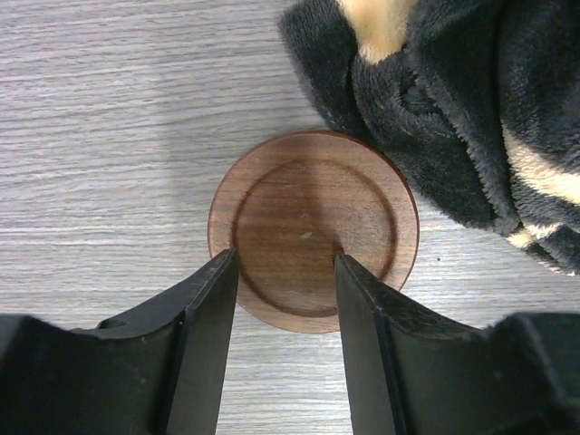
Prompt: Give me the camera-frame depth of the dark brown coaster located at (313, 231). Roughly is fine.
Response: 15 centimetres

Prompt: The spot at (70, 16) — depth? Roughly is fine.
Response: 14 centimetres

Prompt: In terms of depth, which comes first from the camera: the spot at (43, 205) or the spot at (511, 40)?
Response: the spot at (511, 40)

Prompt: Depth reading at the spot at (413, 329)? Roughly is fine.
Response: 7 centimetres

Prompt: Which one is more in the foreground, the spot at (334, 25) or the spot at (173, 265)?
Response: the spot at (334, 25)

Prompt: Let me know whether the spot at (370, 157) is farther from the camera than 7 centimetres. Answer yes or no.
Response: yes

